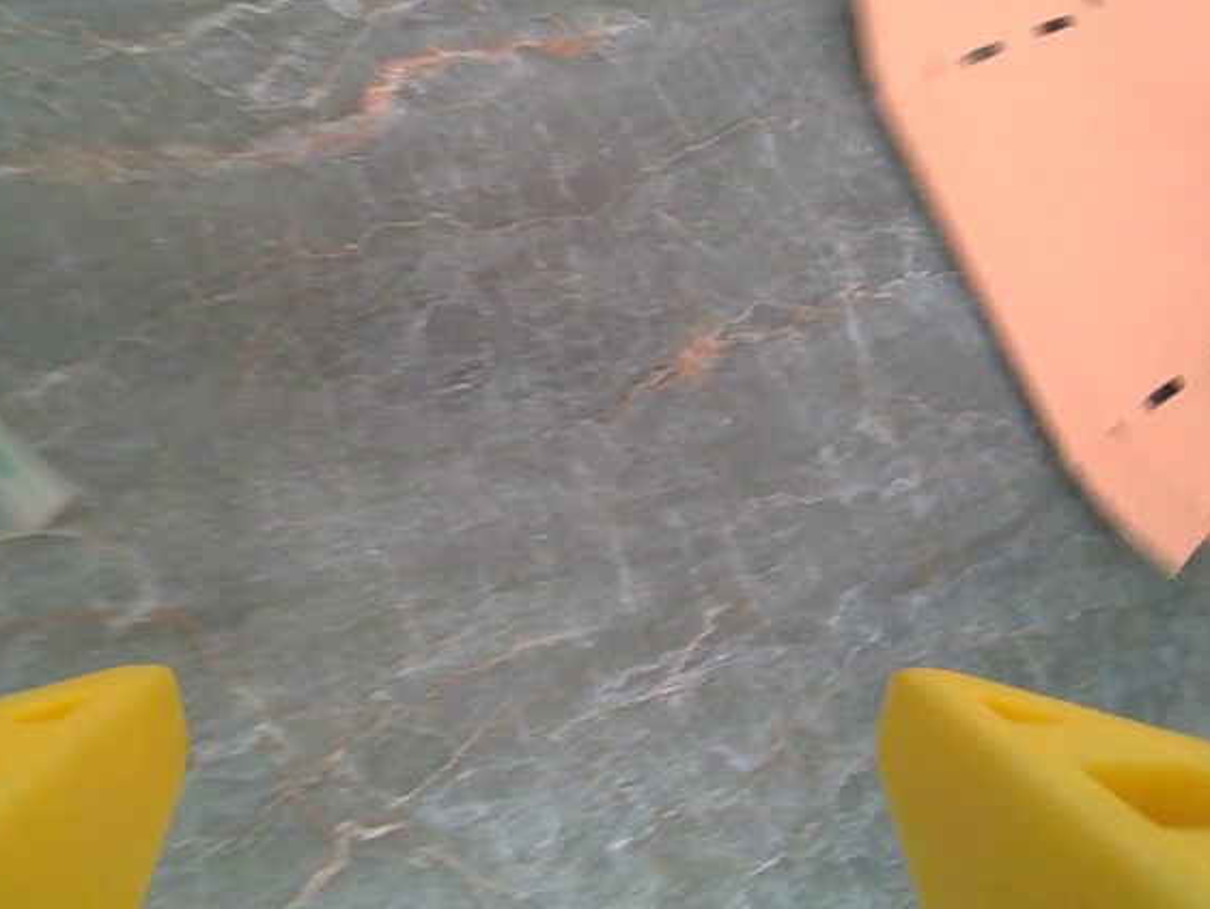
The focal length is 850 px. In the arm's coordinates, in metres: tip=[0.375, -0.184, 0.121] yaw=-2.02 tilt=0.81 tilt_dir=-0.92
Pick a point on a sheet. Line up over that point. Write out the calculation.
Sheet: pixel (1068, 199)
Going straight down, the gripper lands at: (332, 660)
Error right in the picture ≈ 0.266 m
Error up in the picture ≈ 0.157 m
Picture right, in the arm's axes = (cos(yaw), sin(yaw)) = (cos(-2.02), sin(-2.02)) = (-0.434, -0.901)
Picture up, in the arm's axes = (-sin(yaw), cos(yaw)) = (0.901, -0.434)
Move = error right · picture right + error up · picture up = 0.266 · (-0.434, -0.901) + 0.157 · (0.901, -0.434) = (0.026, -0.308) m
New position = tip + move = (0.375, -0.184) + (0.026, -0.308) = (0.401, -0.492) m
Length of the move = √(0.026² + (-0.308)²) = 0.309 m
Lined up before the move (within 0.02 m)? 0.309 ≥ 0.02, so no
